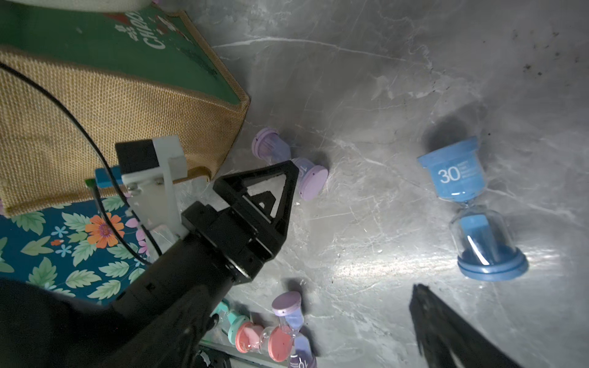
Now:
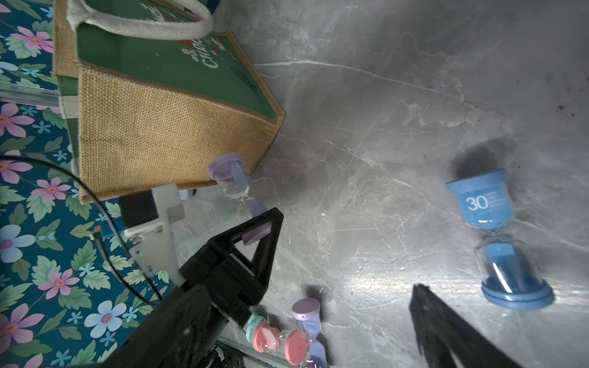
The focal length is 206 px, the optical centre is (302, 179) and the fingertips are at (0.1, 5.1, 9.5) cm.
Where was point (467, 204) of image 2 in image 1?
[440, 177]
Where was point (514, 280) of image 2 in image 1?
[489, 251]
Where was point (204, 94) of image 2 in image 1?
[146, 78]
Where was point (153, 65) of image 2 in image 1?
[73, 43]
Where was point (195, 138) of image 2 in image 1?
[143, 130]
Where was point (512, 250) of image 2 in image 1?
[486, 221]
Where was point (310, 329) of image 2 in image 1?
[292, 323]
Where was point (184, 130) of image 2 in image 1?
[128, 121]
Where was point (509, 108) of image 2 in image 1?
[477, 72]
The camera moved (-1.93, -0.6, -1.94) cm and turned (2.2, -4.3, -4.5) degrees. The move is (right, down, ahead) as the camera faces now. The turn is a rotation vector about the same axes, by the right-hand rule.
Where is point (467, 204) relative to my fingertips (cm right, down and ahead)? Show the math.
In image 1: (440, 177)
Lens distortion: small
With the camera's turn undone = (440, 177) rotated by (-2.2, 4.3, 4.5) degrees = (463, 197)
Parallax in y = 197 − 204 = -7 px, too small to triangulate
Depth ≈ 17.6 cm
Right of the camera = (x − centre x) × depth / focal length = (467 − 302) × 17.6 / 206 = 14.1 cm
Down from the camera = (y − centre y) × depth / focal length = (204 − 179) × 17.6 / 206 = 2.1 cm
From the fingertips = (right, down, depth) − fingertips = (14.1, 2.1, 17.6) − (0.1, 5.1, 9.5) = (14.0, -3.0, 8.1) cm
Is that point where the fingertips would close? no
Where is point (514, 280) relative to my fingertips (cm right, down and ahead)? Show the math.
In image 1: (489, 251)
Lens distortion: small
With the camera's turn undone = (489, 251) rotated by (-2.2, 4.3, 4.5) degrees = (515, 282)
Parallax in y = 282 − 280 = 2 px, too small to triangulate
Depth ≈ 16.0 cm
Right of the camera ≈ 16.5 cm
Down from the camera ≈ 7.4 cm
From the fingertips = (right, down, depth) − fingertips = (16.5, 7.4, 16.0) − (0.1, 5.1, 9.5) = (16.4, 2.3, 6.5) cm
Is that point where the fingertips would close? no
